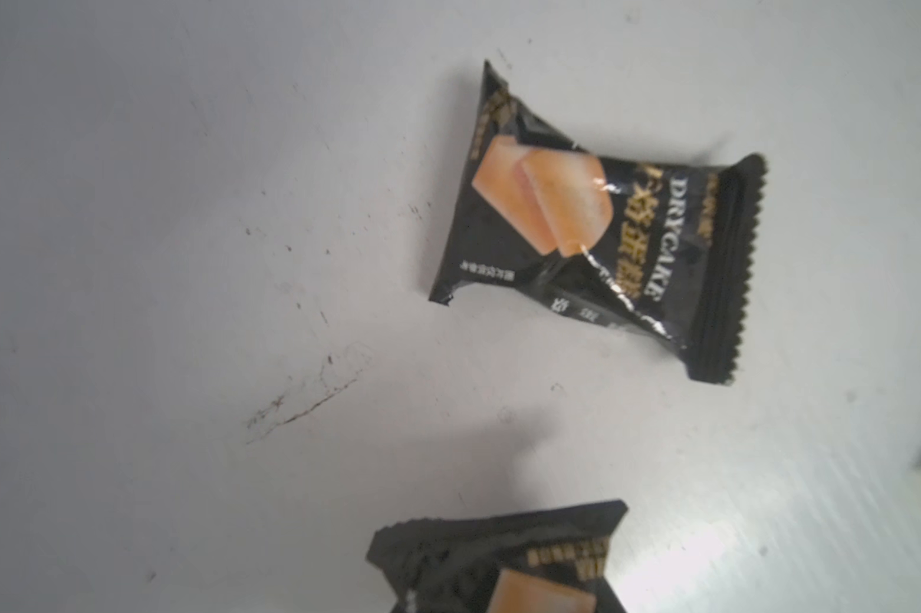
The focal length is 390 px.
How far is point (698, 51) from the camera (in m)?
0.117
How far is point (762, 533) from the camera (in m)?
0.117
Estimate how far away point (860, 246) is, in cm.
11.7
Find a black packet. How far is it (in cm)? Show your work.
Pixel: (624, 240)
Edges: (461, 181), (749, 268)
Apparent size = √((749 − 461)² + (268 − 181)²) = 301 px
Physical size ≈ 7.4 cm
Depth = focal length × physical size / apparent size = 390 × 7.4 / 301 = 9.6 cm
